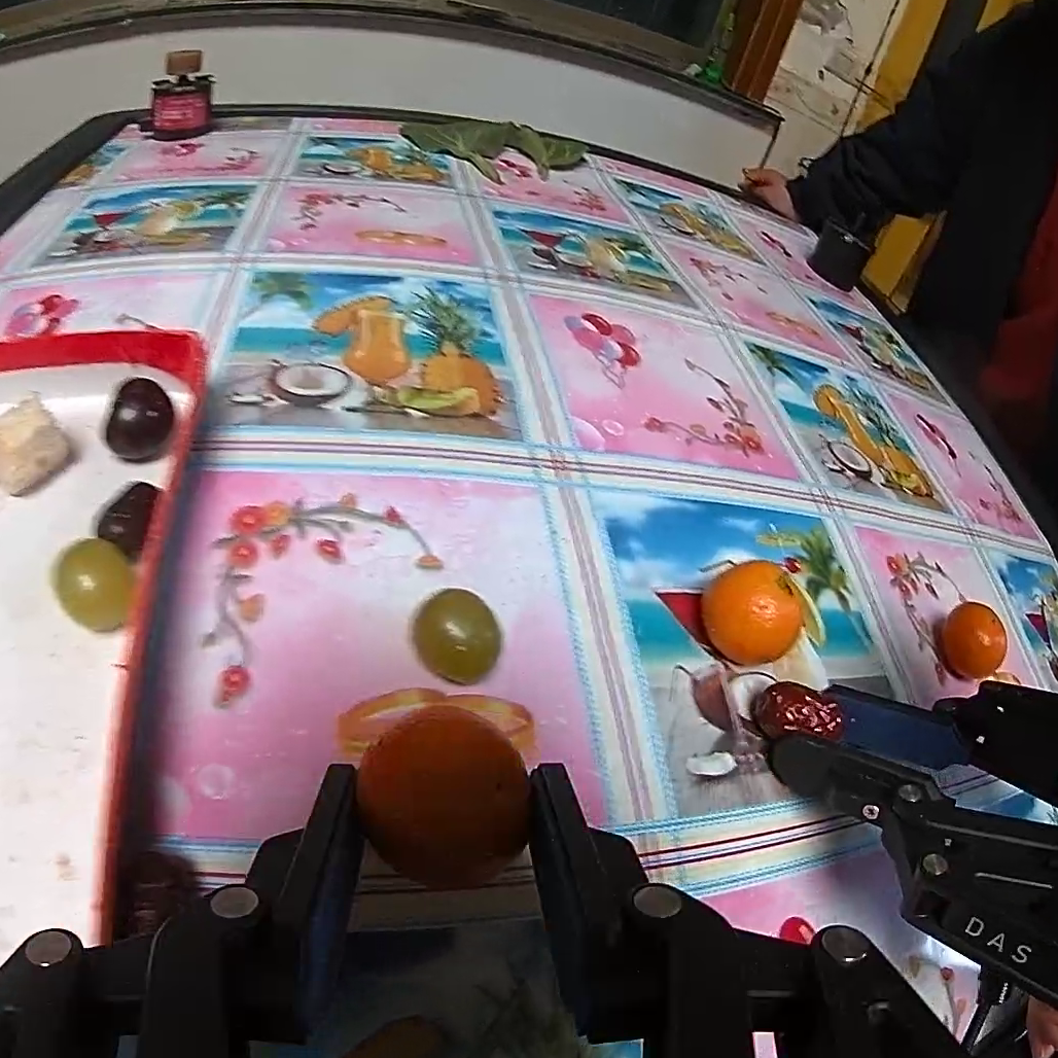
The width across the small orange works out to 0.030 m.
